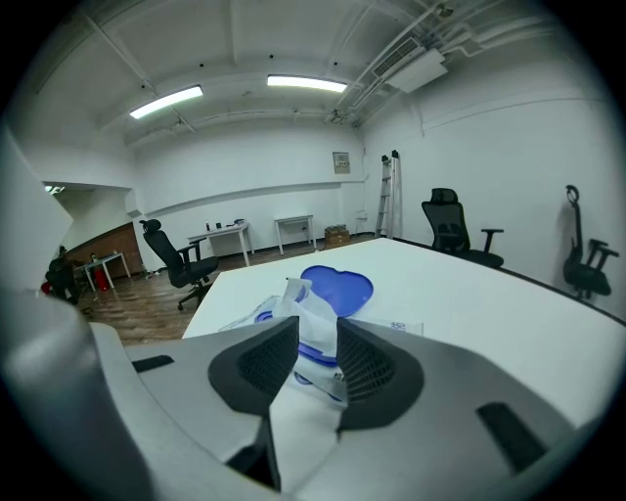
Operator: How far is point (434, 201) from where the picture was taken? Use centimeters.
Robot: 128.8 centimeters
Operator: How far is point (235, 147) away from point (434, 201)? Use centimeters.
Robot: 360.3 centimeters
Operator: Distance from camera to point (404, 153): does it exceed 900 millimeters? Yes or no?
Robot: yes
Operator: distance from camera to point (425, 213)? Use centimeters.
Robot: 130.5 centimeters
